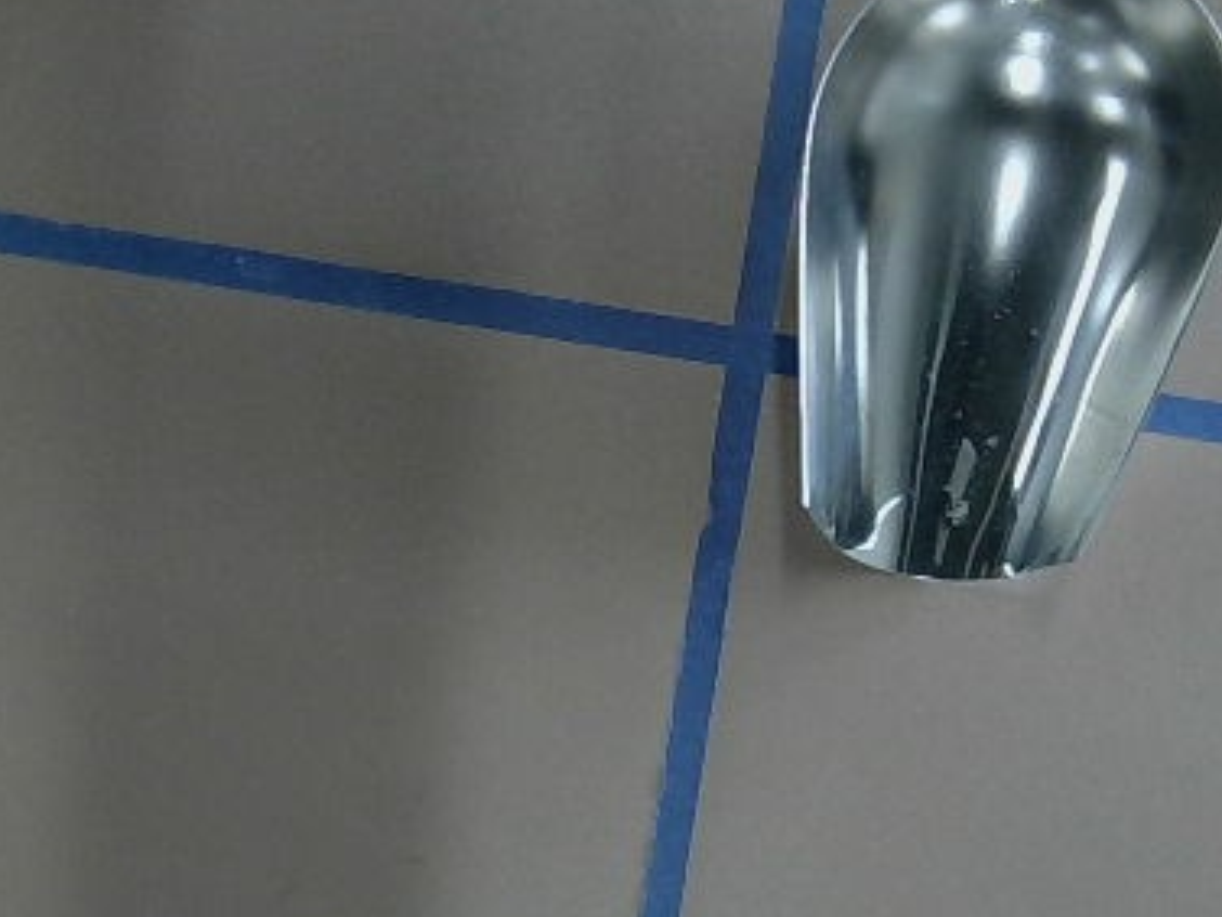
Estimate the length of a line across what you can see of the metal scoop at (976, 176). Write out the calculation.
Actual size ≈ 9.5 cm
Opposite edges: (810, 121), (1210, 255)
Apparent size = √((1210 - 810)² + (255 - 121)²) = 422 px
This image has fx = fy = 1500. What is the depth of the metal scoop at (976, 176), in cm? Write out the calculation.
Distance = focal length × actual size / apparent size = 1500 × 9.5 / 422 = 33.8 cm
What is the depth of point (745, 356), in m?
0.369
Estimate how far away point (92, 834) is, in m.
0.368
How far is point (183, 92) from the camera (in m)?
0.361
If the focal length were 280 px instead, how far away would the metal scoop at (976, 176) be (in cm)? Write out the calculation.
Distance = focal length × actual size / apparent size = 280 × 9.5 / 422 = 6.3 cm
